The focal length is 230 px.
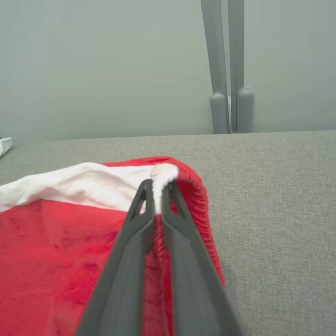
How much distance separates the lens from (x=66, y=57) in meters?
0.593

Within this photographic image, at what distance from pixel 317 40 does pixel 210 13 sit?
221 mm

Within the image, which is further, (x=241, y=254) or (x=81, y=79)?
(x=81, y=79)

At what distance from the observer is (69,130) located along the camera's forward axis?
2.764ft

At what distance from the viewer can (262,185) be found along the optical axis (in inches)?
11.11

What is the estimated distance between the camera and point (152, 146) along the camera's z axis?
0.381m

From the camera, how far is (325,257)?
21.9cm

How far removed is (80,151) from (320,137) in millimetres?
380

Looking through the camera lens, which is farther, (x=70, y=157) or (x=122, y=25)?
(x=122, y=25)

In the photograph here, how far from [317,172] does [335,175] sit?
0.018m

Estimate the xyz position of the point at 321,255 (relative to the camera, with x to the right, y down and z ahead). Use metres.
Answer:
(0.142, 0.081, 0.222)

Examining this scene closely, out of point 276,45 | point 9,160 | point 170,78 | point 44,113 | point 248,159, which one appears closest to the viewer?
point 248,159

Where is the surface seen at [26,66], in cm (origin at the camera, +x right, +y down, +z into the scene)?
(-41.8, -30.1, 64.0)

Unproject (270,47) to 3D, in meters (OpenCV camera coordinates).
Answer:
(0.216, -0.257, 0.499)

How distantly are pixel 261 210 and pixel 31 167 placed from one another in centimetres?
39.2

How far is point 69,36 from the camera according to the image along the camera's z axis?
0.545 meters

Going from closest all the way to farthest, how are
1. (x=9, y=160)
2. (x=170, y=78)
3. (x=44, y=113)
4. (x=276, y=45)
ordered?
(x=9, y=160) → (x=276, y=45) → (x=170, y=78) → (x=44, y=113)

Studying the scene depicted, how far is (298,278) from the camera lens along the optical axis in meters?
0.213

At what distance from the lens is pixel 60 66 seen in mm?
622

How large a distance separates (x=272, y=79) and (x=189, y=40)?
216 mm

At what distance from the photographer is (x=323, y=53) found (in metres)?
0.486

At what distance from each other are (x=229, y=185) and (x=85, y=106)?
1.971 ft

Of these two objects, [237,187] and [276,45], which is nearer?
[237,187]
